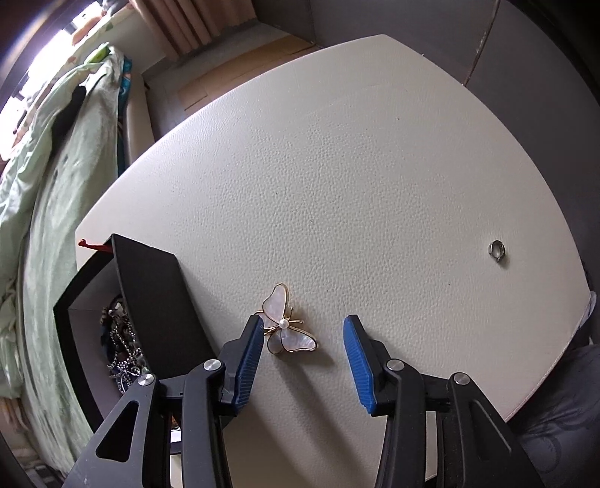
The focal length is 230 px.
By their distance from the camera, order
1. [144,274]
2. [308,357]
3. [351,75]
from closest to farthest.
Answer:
[144,274]
[308,357]
[351,75]

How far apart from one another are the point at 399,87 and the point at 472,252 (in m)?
0.14

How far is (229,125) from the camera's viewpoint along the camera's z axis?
0.15 metres

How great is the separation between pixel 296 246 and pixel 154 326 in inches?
3.45

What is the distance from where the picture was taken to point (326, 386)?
11.6cm

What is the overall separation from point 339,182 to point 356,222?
1.08 inches

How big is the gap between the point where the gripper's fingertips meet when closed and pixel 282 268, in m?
0.03

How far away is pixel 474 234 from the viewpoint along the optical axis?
0.12m

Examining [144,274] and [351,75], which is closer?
[144,274]

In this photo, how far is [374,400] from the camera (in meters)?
0.06

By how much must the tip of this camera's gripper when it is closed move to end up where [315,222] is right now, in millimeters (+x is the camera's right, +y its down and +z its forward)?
(8, -57, 2)

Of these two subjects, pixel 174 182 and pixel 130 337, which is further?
pixel 174 182

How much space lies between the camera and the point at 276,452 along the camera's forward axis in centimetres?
11.1

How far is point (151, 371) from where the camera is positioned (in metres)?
0.07

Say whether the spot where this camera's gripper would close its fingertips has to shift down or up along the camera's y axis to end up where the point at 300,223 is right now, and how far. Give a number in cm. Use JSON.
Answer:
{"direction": "up", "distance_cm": 5.7}

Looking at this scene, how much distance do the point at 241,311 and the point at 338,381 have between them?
0.07 m

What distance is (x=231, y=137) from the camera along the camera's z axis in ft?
0.50

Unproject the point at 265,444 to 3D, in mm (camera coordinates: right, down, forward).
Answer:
(-24, 118, 113)

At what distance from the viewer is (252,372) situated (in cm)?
8.4

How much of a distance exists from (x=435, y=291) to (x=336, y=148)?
0.11m

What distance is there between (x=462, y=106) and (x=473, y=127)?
0.083ft

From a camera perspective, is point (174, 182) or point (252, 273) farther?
point (174, 182)

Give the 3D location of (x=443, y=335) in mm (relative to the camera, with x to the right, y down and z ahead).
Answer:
(82, 43, 110)

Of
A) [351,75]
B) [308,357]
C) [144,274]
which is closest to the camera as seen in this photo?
[144,274]

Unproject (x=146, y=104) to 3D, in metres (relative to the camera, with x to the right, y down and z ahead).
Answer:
(-0.696, -0.700, 0.675)

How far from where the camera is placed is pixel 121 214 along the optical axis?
160mm

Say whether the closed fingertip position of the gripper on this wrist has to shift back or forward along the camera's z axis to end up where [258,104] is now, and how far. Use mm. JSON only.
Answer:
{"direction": "forward", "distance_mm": 25}
